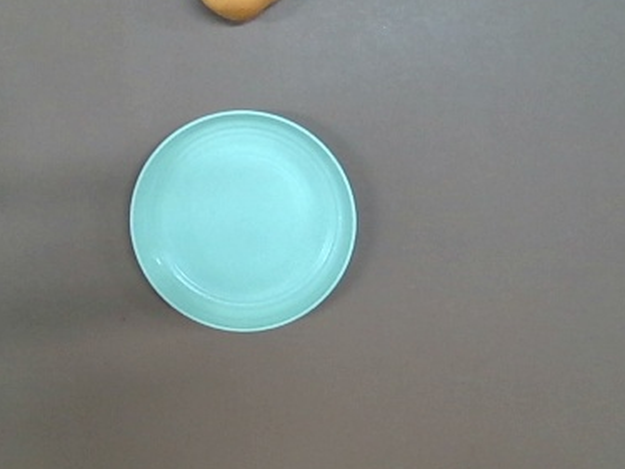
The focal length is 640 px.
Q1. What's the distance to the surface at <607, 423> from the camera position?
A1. 657 mm

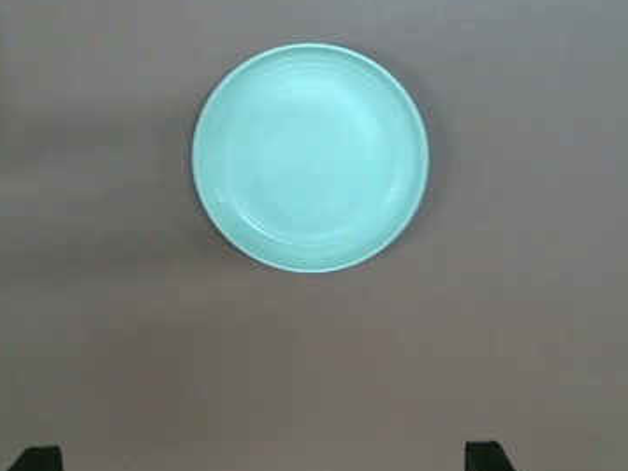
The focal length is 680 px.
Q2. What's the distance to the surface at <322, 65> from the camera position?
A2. 561 mm

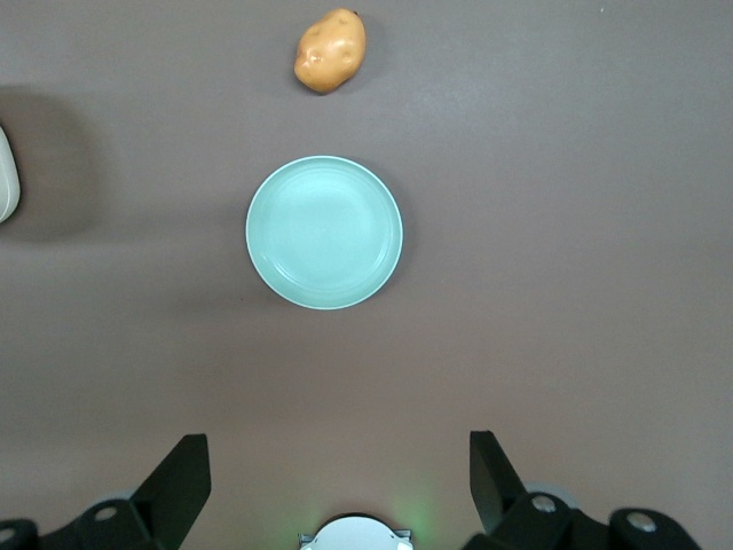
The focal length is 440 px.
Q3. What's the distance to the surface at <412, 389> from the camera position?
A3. 650 mm

